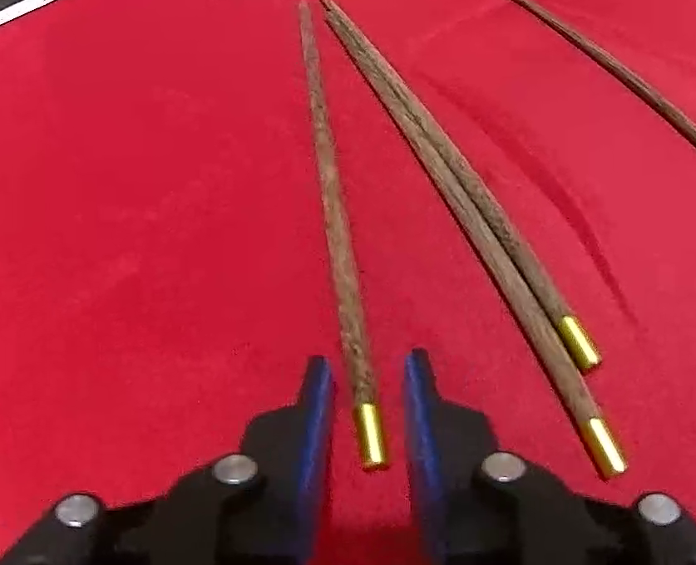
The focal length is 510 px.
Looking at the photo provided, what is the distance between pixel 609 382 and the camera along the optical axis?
0.409 feet

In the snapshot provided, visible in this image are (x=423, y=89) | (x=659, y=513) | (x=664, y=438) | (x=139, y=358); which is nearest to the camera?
(x=659, y=513)

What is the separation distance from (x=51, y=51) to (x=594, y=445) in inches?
14.14

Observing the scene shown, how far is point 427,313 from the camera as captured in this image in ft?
0.470

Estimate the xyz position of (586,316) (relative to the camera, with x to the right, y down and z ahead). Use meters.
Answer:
(0.069, 0.011, 0.137)

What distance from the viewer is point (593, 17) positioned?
24.1 centimetres

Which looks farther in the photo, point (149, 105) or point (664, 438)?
point (149, 105)

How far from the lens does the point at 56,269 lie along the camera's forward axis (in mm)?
165

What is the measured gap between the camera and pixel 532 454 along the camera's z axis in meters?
0.117

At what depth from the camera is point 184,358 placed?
0.141m

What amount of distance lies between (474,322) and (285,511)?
8.5 centimetres

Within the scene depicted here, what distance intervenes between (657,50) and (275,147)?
20.9 cm

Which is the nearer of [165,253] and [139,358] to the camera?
[139,358]

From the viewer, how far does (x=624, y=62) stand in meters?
0.211

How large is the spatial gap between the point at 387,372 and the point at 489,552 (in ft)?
0.241

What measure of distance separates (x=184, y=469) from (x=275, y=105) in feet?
0.493

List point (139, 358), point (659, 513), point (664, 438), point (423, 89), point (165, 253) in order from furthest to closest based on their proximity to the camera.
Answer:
point (423, 89), point (165, 253), point (139, 358), point (664, 438), point (659, 513)

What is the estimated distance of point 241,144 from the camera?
0.634 ft

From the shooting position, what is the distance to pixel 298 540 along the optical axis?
0.218ft

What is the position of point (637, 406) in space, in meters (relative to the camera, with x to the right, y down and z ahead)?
(0.077, 0.035, 0.120)

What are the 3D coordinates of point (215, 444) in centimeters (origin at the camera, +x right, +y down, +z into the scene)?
(-3.4, 4.3, 12.6)

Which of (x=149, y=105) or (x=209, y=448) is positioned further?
(x=149, y=105)

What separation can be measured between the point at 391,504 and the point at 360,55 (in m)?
0.190
